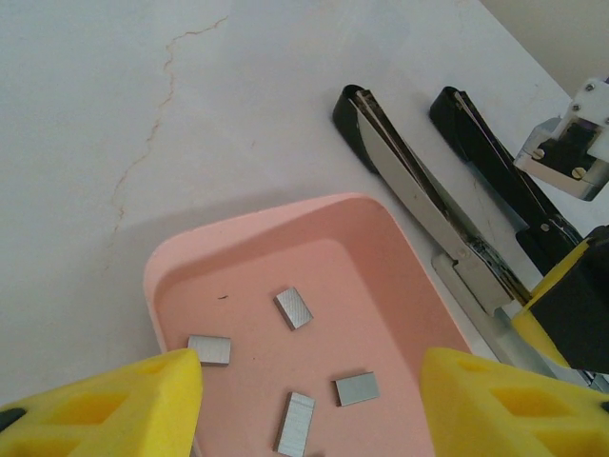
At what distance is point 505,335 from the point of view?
241 millimetres

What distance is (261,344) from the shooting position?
18.8 cm

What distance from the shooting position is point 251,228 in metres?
0.179

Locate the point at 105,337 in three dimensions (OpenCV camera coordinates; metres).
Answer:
(-0.089, 0.049, 0.165)

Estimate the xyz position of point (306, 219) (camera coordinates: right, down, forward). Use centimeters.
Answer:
(0.1, -0.5, 19.9)

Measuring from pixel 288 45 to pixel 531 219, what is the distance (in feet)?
0.801

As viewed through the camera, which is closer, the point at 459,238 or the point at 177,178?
the point at 177,178

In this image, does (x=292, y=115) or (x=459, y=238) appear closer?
(x=459, y=238)

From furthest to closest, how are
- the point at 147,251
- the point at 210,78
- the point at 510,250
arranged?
1. the point at 510,250
2. the point at 210,78
3. the point at 147,251

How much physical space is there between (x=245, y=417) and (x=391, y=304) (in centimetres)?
9.8

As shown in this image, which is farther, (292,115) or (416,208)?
(292,115)

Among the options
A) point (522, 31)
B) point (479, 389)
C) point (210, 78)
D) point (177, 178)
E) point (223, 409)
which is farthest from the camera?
point (522, 31)

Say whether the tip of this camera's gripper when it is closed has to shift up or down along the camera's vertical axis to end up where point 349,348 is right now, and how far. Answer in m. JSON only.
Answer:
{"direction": "down", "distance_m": 0.031}

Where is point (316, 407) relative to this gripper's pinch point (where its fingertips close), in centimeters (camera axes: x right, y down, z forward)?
(0.4, 5.3, 9.0)

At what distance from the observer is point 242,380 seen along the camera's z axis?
177mm

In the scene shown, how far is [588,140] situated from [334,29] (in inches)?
9.94

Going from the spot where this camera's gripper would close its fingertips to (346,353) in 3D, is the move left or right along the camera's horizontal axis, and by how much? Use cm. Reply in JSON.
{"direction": "right", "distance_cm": 2.1}

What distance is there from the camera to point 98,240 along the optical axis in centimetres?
18.3

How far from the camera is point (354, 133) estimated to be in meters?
0.268

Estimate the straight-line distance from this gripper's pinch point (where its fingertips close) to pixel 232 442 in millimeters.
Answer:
98

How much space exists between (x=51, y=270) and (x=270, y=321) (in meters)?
0.105

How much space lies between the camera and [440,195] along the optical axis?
9.98 inches

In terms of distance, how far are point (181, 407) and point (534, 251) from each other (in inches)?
11.80

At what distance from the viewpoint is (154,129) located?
8.88 inches

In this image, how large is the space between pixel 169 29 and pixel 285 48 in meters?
0.092

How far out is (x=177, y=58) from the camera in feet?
0.852

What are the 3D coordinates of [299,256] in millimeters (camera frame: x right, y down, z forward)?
(-3, 17, 219)
